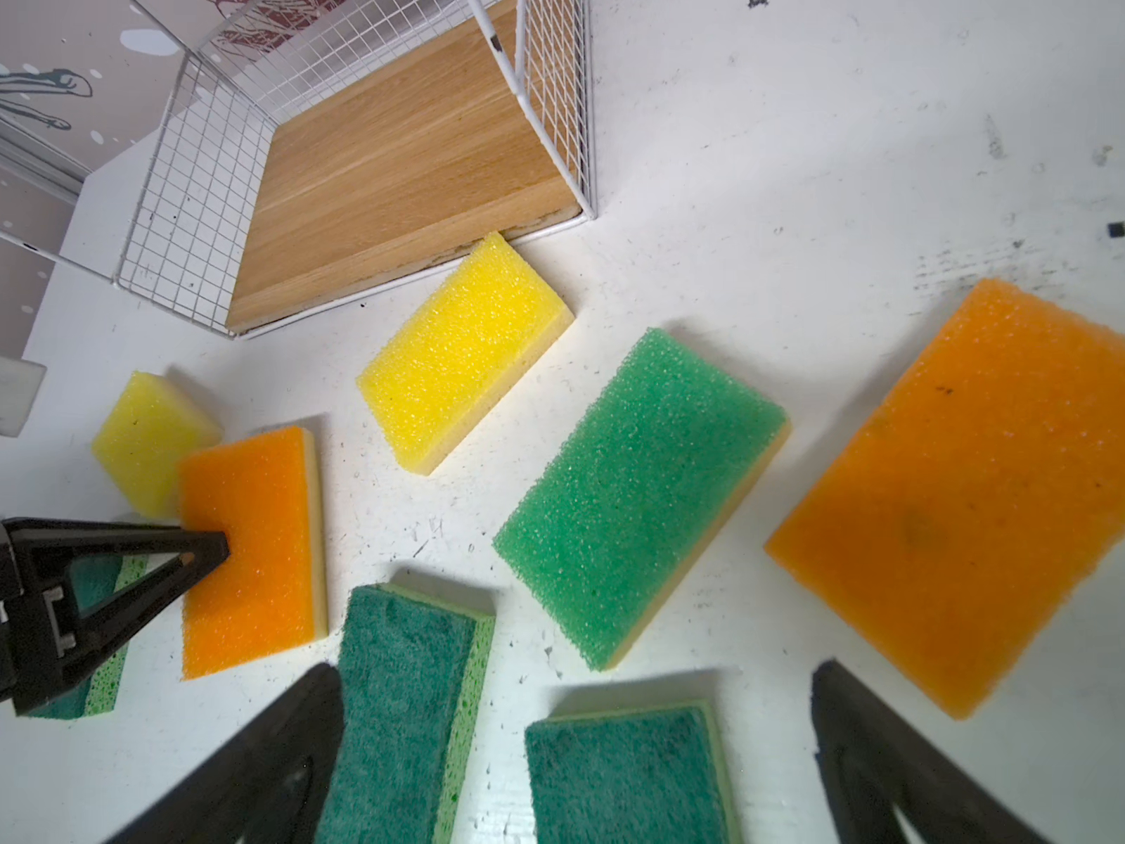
### Looking at this photo, what's the depth of the orange sponge at (1031, 435)? Report lengths in centimeters. Round it.
14 centimetres

### In three-dimensional space, how far apart are the dark green sponge at (628, 778) and the orange sponge at (1031, 435)? Report lengths in centimeters. Round it.
16 centimetres

### Quick question, how long is the orange sponge at (1031, 435)? Report lengths in centimeters. Round it.
11 centimetres

